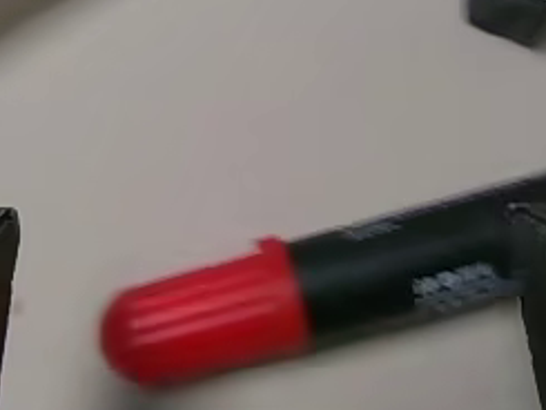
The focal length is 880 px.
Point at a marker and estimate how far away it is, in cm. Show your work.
Location: (420, 266)
Edges: (452, 201), (477, 303)
Apparent span = sqrt((477 - 452)**2 + (303 - 201)**2) = 105 px
Actual span ~ 1.7 cm
Depth = focal length * actual span / apparent span = 880 * 1.7 / 105 = 14.2 cm
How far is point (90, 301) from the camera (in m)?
0.156
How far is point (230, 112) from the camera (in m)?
0.167
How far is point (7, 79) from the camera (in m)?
0.173
